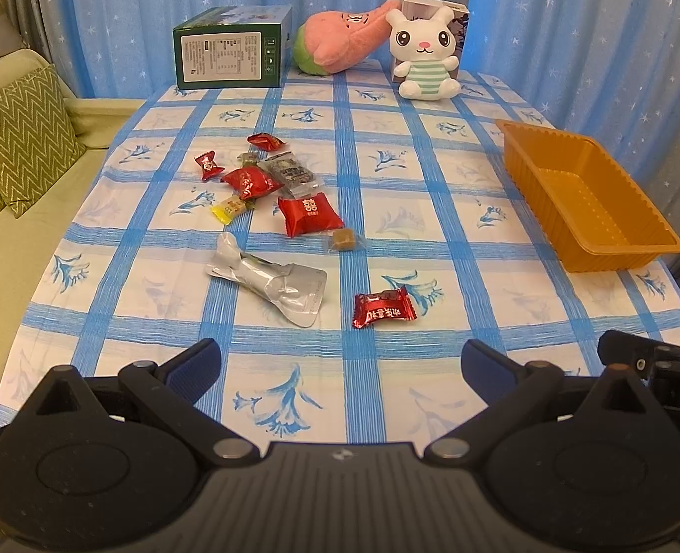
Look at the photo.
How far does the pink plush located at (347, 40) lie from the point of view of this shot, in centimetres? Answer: 61.0
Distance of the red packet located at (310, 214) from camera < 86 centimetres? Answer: Yep
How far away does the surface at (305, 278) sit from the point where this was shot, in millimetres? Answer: 321
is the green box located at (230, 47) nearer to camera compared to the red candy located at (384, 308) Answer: Nope
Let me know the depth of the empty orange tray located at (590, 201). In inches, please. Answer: 18.8
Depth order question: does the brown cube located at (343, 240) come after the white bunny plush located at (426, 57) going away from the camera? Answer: Nope
